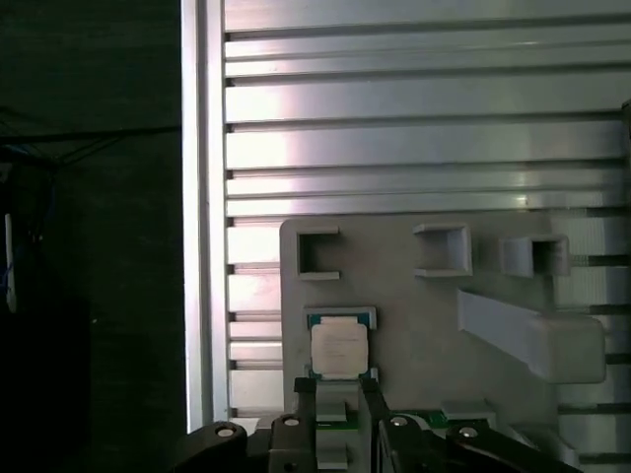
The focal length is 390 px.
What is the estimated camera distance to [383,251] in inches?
12.45

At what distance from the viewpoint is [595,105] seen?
31.7 centimetres

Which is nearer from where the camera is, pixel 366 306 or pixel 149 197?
pixel 366 306

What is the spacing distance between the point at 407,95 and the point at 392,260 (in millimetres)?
139

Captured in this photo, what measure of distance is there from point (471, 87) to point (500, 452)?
29.8 centimetres

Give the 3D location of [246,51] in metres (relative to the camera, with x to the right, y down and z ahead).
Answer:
(-0.057, -0.162, 0.333)

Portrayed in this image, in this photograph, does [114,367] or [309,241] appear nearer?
[309,241]

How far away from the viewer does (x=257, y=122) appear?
0.331 m

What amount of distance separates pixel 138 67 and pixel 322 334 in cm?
121.9

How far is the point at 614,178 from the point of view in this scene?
315mm

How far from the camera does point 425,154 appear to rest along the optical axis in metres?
0.323

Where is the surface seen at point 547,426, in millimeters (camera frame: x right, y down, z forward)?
(185, 147, 306)

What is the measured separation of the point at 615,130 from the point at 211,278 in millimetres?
354

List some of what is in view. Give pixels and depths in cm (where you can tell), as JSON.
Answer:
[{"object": "green memory stick", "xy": [424, 415]}, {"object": "fixture", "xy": [415, 314], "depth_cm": 31.3}, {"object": "cpu", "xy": [339, 347], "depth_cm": 30.0}]

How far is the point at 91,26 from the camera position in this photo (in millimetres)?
1220

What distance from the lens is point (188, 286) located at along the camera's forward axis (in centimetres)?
32.8

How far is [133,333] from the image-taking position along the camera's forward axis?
3.820 ft
